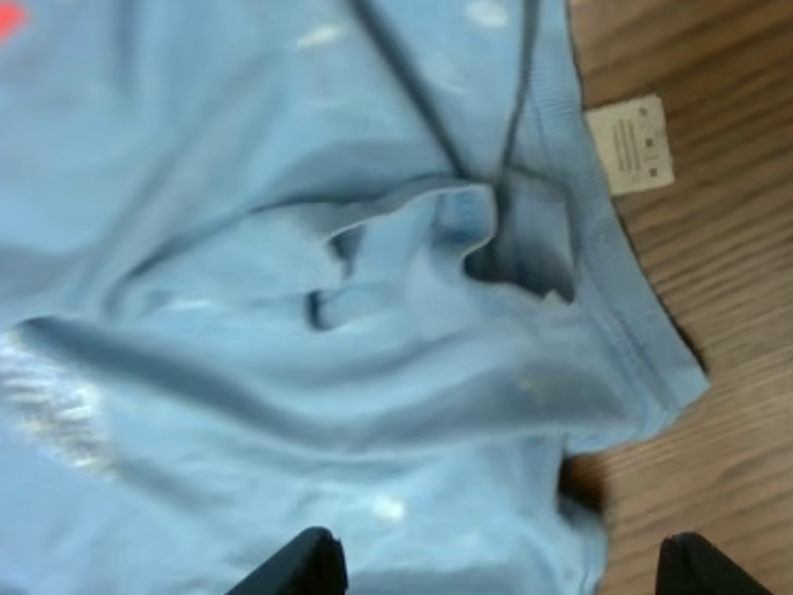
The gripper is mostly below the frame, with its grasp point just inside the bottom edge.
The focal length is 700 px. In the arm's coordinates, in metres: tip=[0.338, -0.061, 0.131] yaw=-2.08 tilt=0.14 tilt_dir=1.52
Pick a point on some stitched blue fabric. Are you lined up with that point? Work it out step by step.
Stitched blue fabric: at (238, 305)
Where the gripper would land: (557, 221)
Error right in the image ≈ -0.112 m
Error up in the image ≈ -0.039 m
Image right, in the arm's axes = (cos(yaw), sin(yaw)) = (cos(-2.08), sin(-2.08)) = (-0.487, -0.873)
Image up, in the arm's axes = (-sin(yaw), cos(yaw)) = (0.873, -0.487)
Move = error right × image right + error up × image up = -0.112 × (-0.487, -0.873) + (-0.039) × (0.873, -0.487) = (0.020, 0.117) m
Target = tip + move = (0.338, -0.061) + (0.020, 0.117) = (0.358, 0.056) m
Length of the move = √(0.020² + 0.117²) = 0.119 m
Lined up (within 0.02 m)? 0.119 ≥ 0.02, so no
